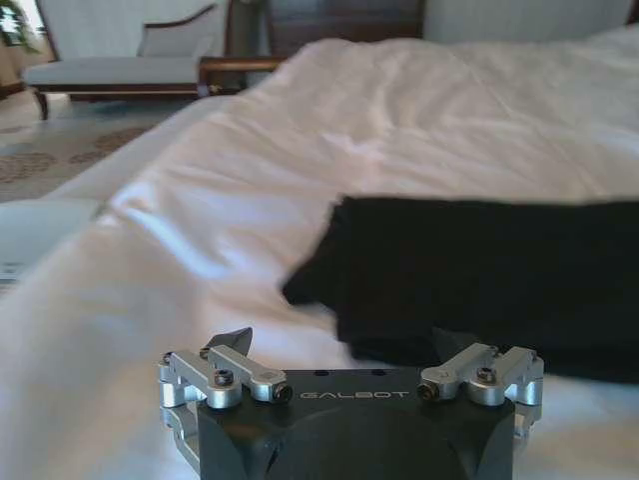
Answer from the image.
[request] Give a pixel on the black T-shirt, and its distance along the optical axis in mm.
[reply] <469, 271>, 276mm
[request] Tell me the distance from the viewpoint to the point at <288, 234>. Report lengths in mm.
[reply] Roughly 342mm.
